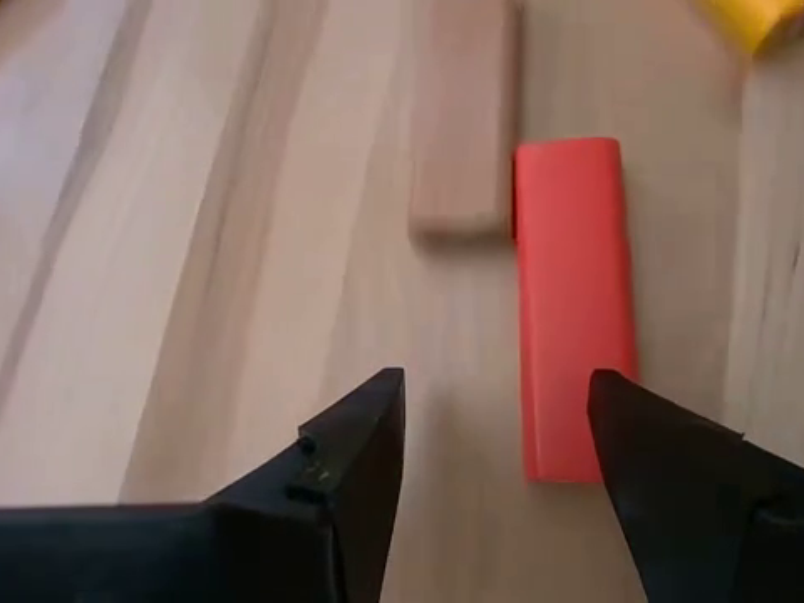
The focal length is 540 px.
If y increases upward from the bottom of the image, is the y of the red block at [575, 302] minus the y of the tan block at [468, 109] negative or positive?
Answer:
negative
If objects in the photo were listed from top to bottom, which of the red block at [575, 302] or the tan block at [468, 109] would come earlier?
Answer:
the tan block
